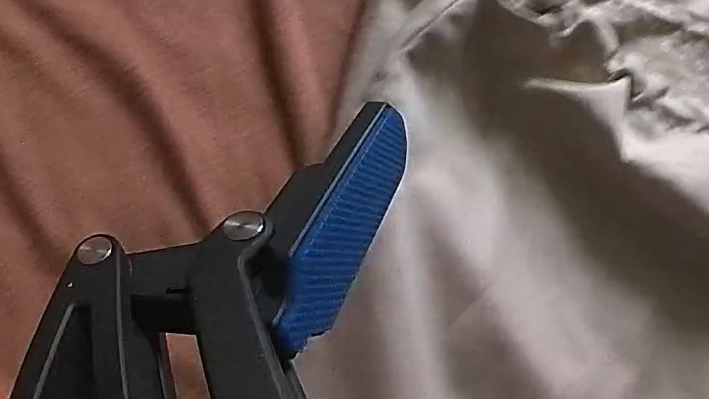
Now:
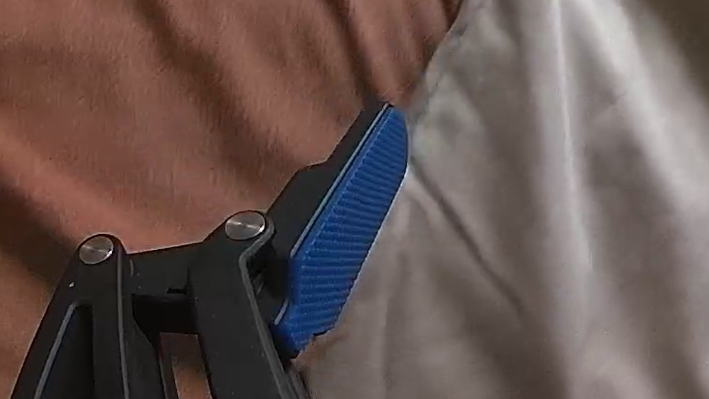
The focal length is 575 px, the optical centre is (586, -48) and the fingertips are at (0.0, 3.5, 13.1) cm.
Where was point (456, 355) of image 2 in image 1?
out of view
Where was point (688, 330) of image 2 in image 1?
out of view
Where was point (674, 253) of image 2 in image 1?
out of view
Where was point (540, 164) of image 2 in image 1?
[393, 383]
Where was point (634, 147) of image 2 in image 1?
[502, 342]
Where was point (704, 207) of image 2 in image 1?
[585, 385]
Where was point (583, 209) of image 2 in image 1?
out of view
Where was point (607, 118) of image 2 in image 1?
[470, 317]
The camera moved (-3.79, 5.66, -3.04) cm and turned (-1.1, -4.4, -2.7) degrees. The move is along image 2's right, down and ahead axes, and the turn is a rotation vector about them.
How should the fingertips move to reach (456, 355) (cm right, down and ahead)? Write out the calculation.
In image 1: out of view, so can't triangulate
Depth by eye ≈ 13.4 cm
Right of the camera ≈ -3.8 cm
Down from the camera ≈ 11.7 cm
Offset = (right, down, depth) − fingertips = (-3.8, 11.7, 13.4) − (0.0, 3.5, 13.1) = (-3.8, 8.2, 0.3) cm
Between the fingers? no
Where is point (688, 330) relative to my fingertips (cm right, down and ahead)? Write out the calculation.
In image 1: out of view, so can't triangulate
Depth by eye ≈ 17.4 cm
Right of the camera ≈ 3.7 cm
Down from the camera ≈ 13.8 cm
Offset = (right, down, depth) − fingertips = (3.7, 13.8, 17.4) − (0.0, 3.5, 13.1) = (3.7, 10.3, 4.3) cm
Between the fingers? no
